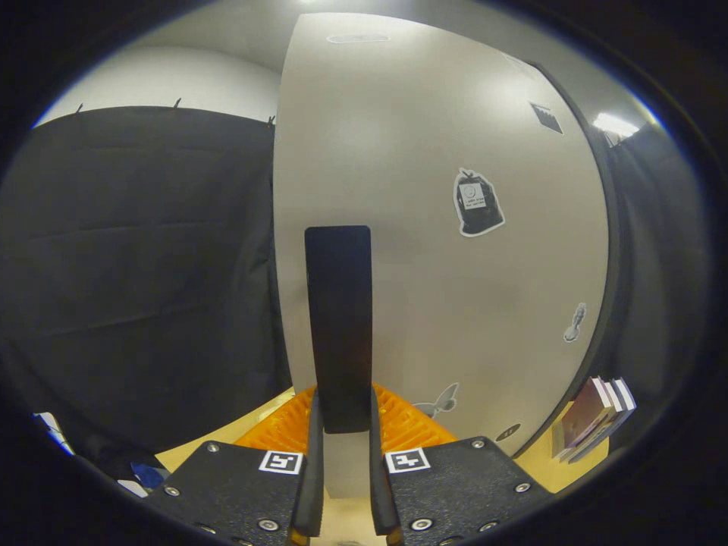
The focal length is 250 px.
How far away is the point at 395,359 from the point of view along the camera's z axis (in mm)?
156

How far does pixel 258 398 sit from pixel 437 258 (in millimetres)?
1328

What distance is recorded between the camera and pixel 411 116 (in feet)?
0.477

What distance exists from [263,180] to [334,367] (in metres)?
1.386

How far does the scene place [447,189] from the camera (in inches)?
6.03

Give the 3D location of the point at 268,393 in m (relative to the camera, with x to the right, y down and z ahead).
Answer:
(-0.502, 0.728, 1.102)

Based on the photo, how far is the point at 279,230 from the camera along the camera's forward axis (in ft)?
0.450

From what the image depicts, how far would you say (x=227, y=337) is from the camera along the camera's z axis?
1.002 m

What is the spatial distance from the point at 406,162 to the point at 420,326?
0.409ft

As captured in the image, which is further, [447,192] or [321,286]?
[447,192]

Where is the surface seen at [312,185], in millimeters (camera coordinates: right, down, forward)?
(-31, -61, 140)

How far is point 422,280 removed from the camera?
157mm

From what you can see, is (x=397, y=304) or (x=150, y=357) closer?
(x=397, y=304)

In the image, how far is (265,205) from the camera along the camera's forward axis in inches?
47.91

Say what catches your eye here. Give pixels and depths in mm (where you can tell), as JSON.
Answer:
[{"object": "dark panel", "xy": [654, 289]}, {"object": "white cabinet door", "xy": [433, 227], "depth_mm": 154}]

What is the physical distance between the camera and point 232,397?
965 mm

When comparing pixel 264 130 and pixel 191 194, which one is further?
pixel 264 130

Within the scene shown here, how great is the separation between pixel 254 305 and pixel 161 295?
1.528 feet
